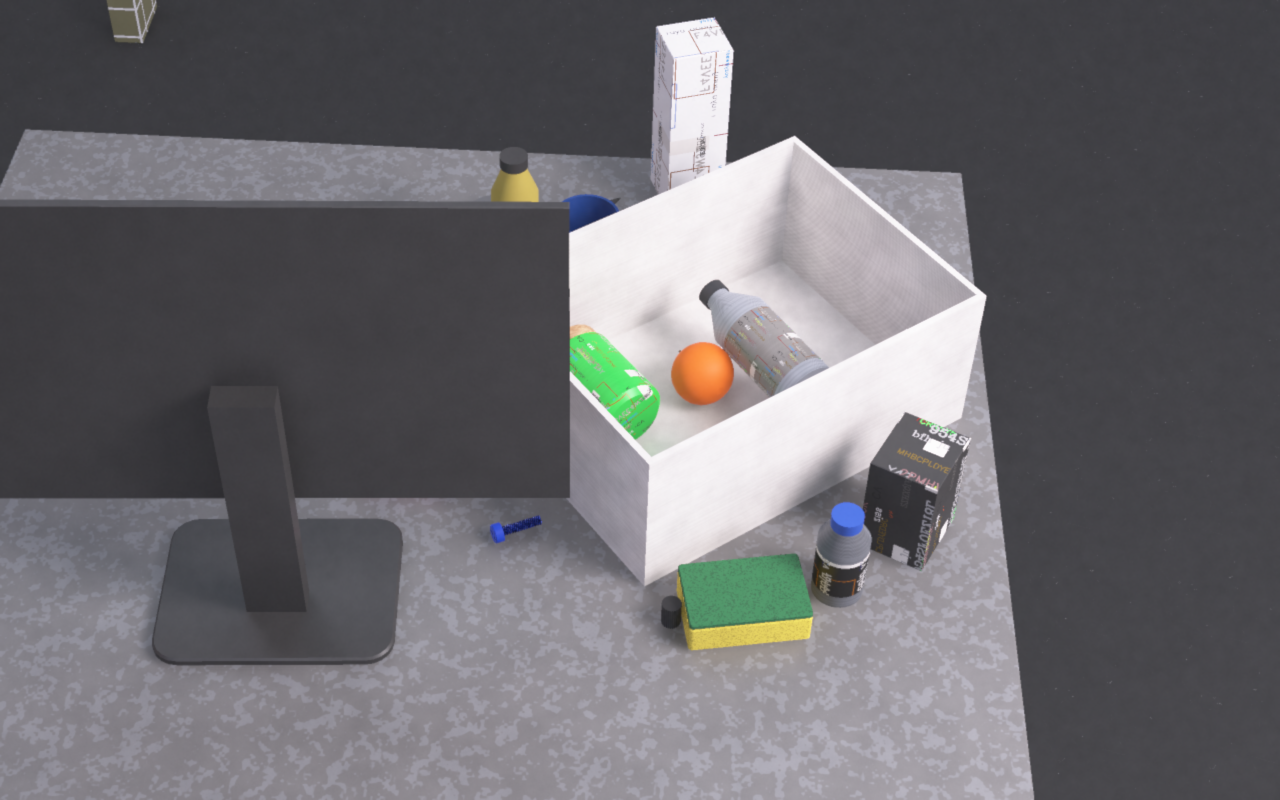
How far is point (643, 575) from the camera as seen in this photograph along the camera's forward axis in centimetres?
181.8

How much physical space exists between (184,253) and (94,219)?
0.237ft

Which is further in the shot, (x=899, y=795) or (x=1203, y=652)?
(x=1203, y=652)

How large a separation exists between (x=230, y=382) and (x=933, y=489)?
2.091ft

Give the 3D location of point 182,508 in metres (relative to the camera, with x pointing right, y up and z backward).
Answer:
(-0.446, -0.106, -1.880)

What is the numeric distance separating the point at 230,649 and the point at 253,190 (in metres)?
0.668

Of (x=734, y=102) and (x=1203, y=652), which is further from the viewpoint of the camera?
(x=734, y=102)

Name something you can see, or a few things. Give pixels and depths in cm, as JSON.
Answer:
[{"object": "box", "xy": [690, 102], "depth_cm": 210.7}, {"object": "sponge", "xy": [744, 601], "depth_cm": 176.9}]

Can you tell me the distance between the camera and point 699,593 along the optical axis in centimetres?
177.4

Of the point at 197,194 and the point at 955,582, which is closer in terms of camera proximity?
the point at 955,582

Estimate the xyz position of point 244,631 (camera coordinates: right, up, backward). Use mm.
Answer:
(-362, -212, -1765)

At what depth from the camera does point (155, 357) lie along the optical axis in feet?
5.193

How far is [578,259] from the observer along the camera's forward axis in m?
1.945

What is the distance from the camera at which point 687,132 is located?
213.6cm

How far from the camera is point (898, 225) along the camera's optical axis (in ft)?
6.375

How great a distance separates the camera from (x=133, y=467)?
167.7 cm

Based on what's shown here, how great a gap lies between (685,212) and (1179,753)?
3.442 feet

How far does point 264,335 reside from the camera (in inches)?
61.74
